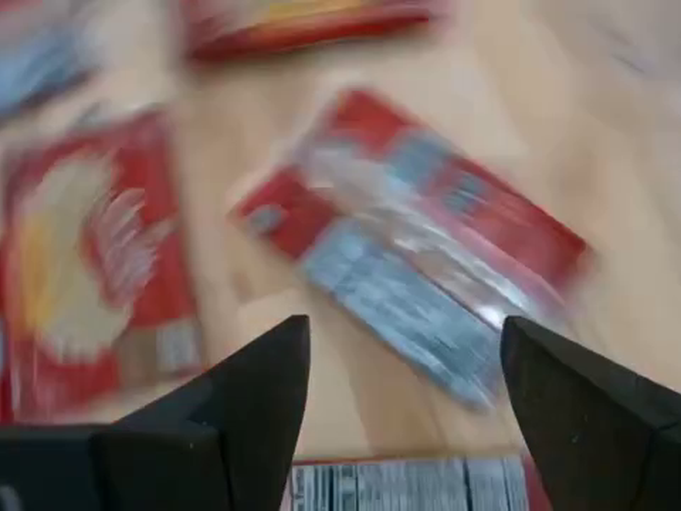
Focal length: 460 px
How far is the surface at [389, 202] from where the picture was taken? 24.7cm
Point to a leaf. not found
